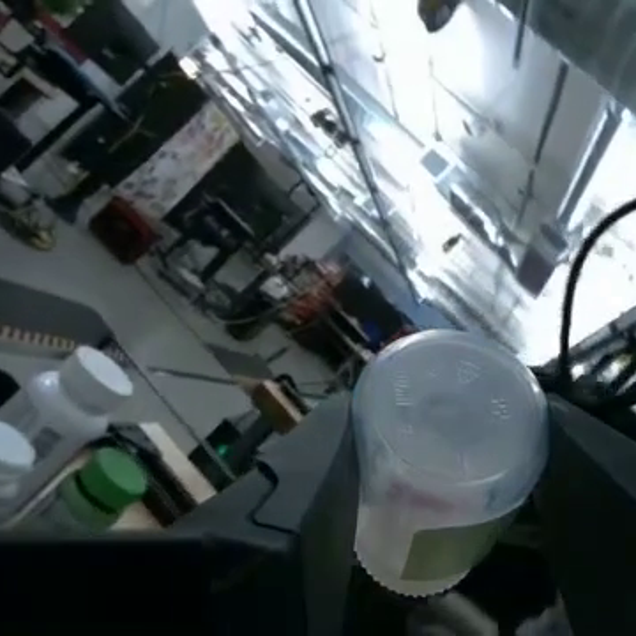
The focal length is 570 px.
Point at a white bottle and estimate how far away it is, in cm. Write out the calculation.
Position in the image: (59, 408)
Edges: (22, 391), (78, 452)
Size in pixels = √((78 - 22)² + (452 - 391)²) = 83 px
Actual size ≈ 5.9 cm
Depth = focal length × actual size / size in pixels = 570 × 5.9 / 83 = 40.5 cm
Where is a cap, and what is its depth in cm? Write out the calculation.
Position in the image: (94, 380)
Edges: (69, 359), (120, 403)
Size in pixels = √((120 - 69)² + (403 - 359)²) = 67 px
Actual size ≈ 4.7 cm
Depth = focal length × actual size / size in pixels = 570 × 4.7 / 67 = 40.0 cm
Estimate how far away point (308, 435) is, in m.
0.084
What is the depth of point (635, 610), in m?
0.066
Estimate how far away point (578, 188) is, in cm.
393.9
